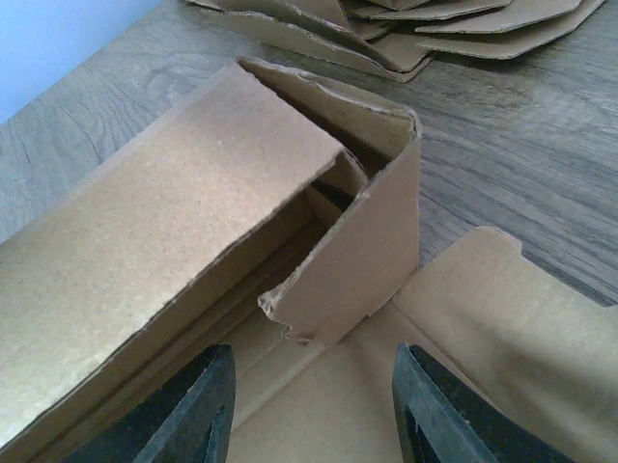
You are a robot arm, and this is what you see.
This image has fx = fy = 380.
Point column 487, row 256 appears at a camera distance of 15.0 centimeters.
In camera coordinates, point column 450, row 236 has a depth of 16.2 centimeters.
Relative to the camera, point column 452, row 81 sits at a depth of 21.6 centimeters.
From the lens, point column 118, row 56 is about 49.1 centimeters away.
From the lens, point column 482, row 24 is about 19.3 centimeters away.
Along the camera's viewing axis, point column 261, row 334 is 17.0 centimeters out.
